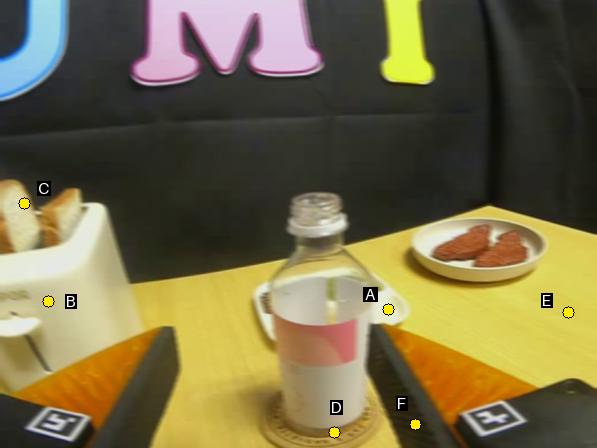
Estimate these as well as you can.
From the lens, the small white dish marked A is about 40 centimeters away.
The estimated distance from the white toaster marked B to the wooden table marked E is 48 centimeters.
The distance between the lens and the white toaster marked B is 20 centimeters.
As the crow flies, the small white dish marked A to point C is 38 centimeters.
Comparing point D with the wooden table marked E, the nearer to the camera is point D.
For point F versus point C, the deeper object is point C.
